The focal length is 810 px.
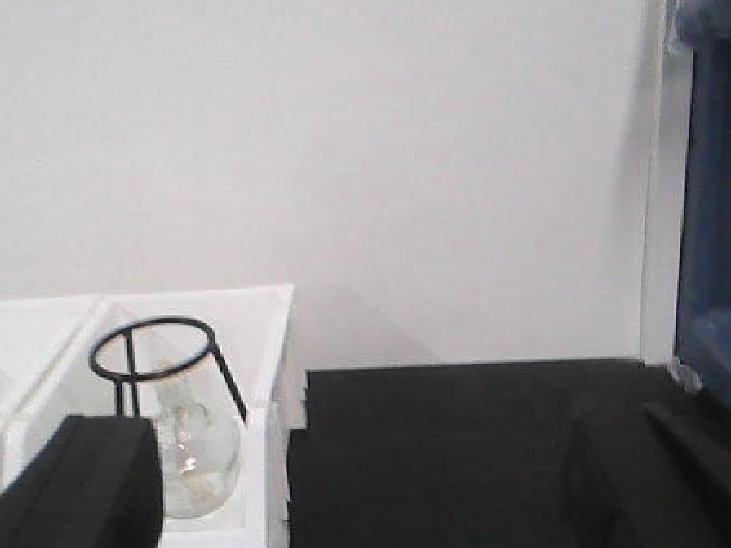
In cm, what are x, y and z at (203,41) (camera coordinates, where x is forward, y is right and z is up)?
(62.7, -12.6, 18.0)

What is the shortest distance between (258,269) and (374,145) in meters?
0.150

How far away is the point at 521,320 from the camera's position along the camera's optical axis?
711 millimetres

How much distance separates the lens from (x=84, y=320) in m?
0.621

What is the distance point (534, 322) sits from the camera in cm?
71.1

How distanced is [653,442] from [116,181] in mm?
632

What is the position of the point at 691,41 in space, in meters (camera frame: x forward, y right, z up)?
(0.524, 0.210, 0.150)

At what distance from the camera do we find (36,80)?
64.5cm

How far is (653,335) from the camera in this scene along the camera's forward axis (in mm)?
698

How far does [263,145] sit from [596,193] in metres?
0.273

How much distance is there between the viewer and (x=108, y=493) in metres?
0.092

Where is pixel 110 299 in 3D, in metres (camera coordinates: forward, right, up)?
(0.649, -0.203, -0.021)

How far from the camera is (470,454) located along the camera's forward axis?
60.9 centimetres

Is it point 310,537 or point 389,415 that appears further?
point 389,415

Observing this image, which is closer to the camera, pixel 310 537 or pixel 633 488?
pixel 633 488

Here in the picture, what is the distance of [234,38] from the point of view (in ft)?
2.051

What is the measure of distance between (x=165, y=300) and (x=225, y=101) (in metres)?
0.167

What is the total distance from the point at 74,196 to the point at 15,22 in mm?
144

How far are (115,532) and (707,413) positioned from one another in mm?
618

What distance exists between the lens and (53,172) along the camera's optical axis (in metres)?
0.676

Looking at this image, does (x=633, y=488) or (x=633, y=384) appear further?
(x=633, y=384)

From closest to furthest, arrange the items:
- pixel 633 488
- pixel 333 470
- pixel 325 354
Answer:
1. pixel 633 488
2. pixel 333 470
3. pixel 325 354

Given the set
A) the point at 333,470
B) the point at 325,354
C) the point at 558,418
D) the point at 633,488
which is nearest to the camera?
the point at 633,488
